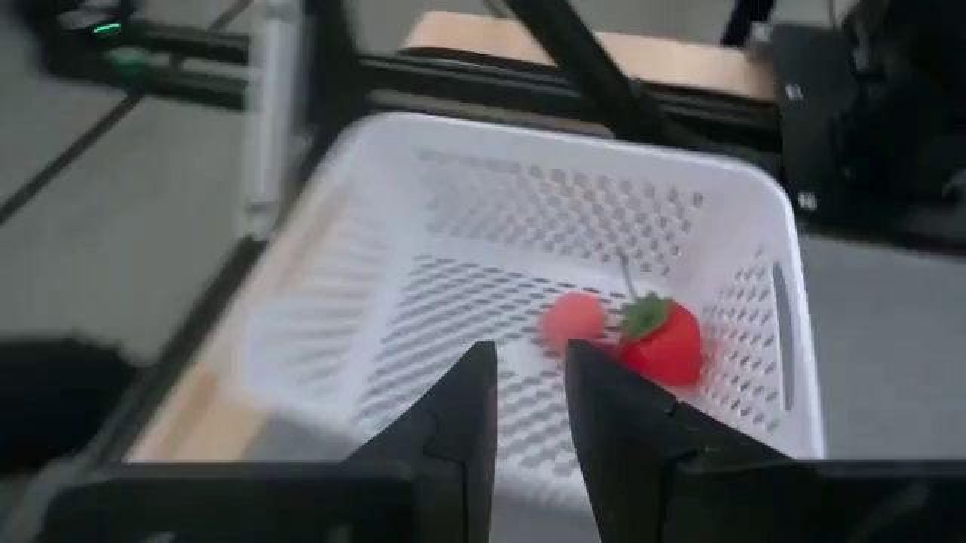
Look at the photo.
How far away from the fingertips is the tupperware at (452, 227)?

17.7 cm.

